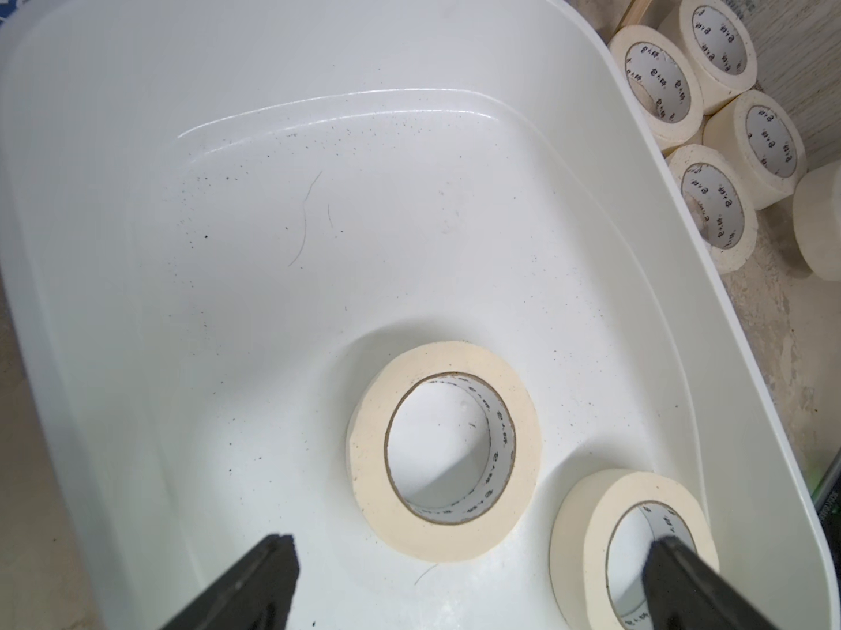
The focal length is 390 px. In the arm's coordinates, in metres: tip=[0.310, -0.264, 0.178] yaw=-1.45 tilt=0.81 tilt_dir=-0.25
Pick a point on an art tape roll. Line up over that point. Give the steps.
Art tape roll: at (455, 531)
Where the gripper would land: (397, 501)
Gap right in the picture ≈ 0.031 m
Gap up in the picture ≈ -0.015 m
Picture right, in the arm's axes = (cos(yaw), sin(yaw)) = (cos(-1.45), sin(-1.45)) = (0.121, -0.993)
Picture up, in the arm's axes = (-sin(yaw), cos(yaw)) = (0.993, 0.121)
Move = gap right × picture right + gap up × picture up = 0.031 × (0.121, -0.993) + (-0.015) × (0.993, 0.121) = (-0.011, -0.033) m
Goal = tip + move = (0.310, -0.264) + (-0.011, -0.033) = (0.299, -0.297) m
Distance to move = √((-0.011)² + (-0.033)²) = 0.035 m
Lined up before the move (within 0.02 m)? 0.035 ≥ 0.02, so no
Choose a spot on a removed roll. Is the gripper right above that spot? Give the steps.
Removed roll: at (717, 200)
Where the gripper would land: (397, 501)
Gap right in the picture ≈ 0.305 m
Gap up in the picture ≈ 0.247 m
Picture right, in the arm's axes = (cos(yaw), sin(yaw)) = (cos(-1.45), sin(-1.45)) = (0.121, -0.993)
Picture up, in the arm's axes = (-sin(yaw), cos(yaw)) = (0.993, 0.121)
Move = gap right × picture right + gap up × picture up = 0.305 × (0.121, -0.993) + 0.247 × (0.993, 0.121) = (0.282, -0.273) m
Goal = tip + move = (0.310, -0.264) + (0.282, -0.273) = (0.592, -0.537) m
Distance to move = √(0.282² + (-0.273)²) = 0.392 m
Lined up (within 0.02 m)? 0.392 ≥ 0.02, so no
